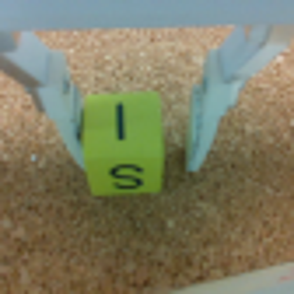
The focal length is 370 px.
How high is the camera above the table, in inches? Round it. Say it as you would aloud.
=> six inches
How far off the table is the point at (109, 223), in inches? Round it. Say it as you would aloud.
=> zero inches
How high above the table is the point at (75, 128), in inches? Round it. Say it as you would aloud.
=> one inch
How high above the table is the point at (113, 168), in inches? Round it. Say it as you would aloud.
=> one inch
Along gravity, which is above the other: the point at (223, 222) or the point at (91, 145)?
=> the point at (91, 145)
